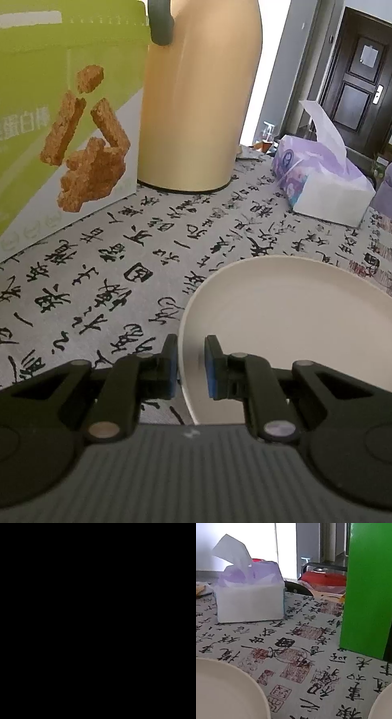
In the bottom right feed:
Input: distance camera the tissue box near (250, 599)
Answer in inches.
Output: 13.9 inches
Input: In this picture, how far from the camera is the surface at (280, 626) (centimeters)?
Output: 36.3 centimeters
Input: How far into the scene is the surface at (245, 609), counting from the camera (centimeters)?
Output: 36.0 centimeters
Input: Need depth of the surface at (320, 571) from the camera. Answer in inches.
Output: 56.4 inches
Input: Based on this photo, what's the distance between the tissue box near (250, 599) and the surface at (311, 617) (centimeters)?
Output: 10.6 centimeters
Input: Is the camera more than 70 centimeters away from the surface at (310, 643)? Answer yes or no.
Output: No
